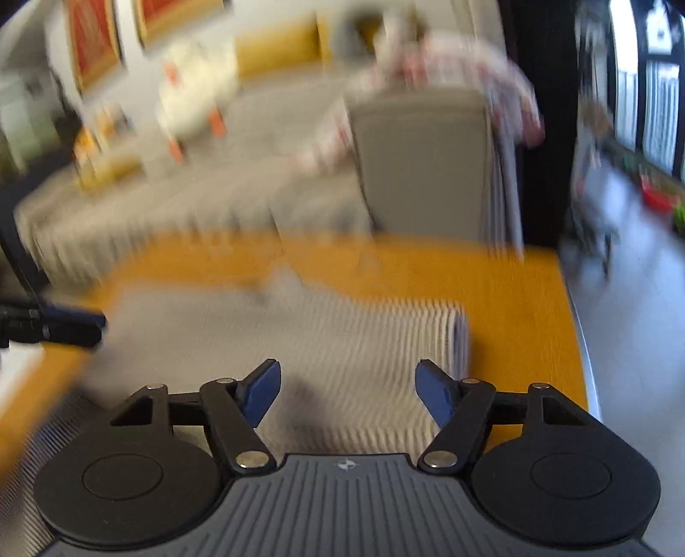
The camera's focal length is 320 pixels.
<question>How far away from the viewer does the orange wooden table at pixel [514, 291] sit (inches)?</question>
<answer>8.9</answer>
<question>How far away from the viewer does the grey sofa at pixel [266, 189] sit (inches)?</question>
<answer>28.0</answer>
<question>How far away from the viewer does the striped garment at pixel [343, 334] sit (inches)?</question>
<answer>7.0</answer>
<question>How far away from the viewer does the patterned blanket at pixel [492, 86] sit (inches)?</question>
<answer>18.7</answer>
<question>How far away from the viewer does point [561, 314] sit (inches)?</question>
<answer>7.8</answer>
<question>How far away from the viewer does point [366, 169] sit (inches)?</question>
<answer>21.0</answer>
